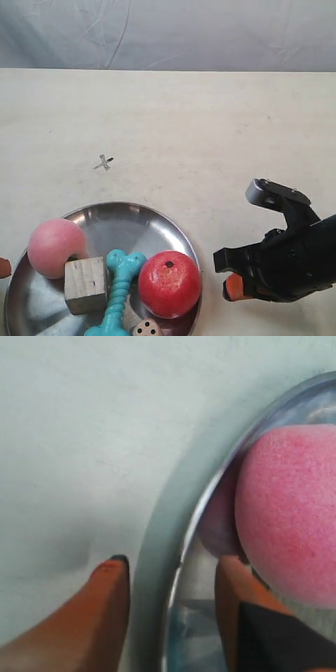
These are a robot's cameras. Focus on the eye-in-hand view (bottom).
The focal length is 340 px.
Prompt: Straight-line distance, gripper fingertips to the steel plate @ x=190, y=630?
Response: 0.038 m

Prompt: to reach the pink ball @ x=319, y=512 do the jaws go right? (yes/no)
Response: yes

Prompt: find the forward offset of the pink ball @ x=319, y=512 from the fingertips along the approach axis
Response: 0.014 m

